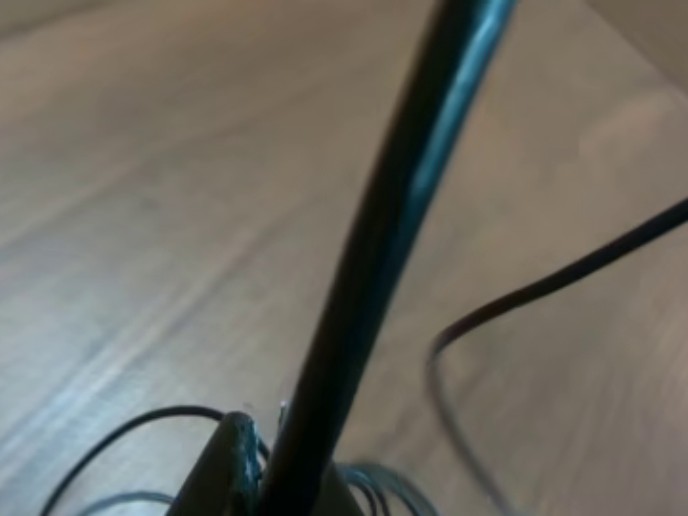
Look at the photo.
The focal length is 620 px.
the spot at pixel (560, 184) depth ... 0.66 meters
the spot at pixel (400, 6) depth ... 0.69 meters
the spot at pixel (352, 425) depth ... 0.45 meters
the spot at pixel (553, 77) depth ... 0.74 meters
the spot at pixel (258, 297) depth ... 0.46 meters
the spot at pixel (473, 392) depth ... 0.50 meters
